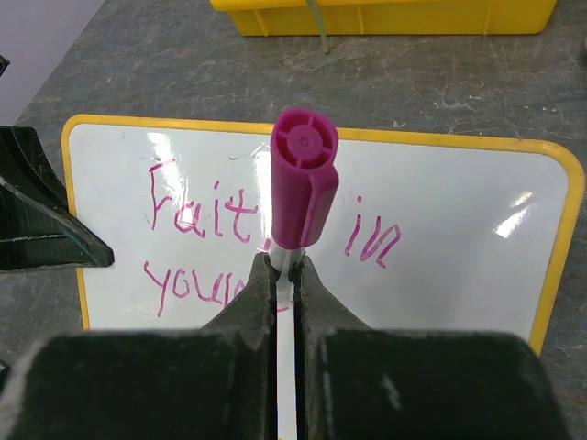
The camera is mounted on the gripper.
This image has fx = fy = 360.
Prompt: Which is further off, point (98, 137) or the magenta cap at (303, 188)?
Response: point (98, 137)

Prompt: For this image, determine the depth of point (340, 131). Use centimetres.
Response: 18.0 centimetres

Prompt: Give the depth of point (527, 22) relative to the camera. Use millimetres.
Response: 329 millimetres

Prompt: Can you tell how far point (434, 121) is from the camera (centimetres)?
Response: 33.9 centimetres

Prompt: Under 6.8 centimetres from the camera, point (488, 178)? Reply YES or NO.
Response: NO

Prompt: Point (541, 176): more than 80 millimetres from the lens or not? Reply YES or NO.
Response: YES

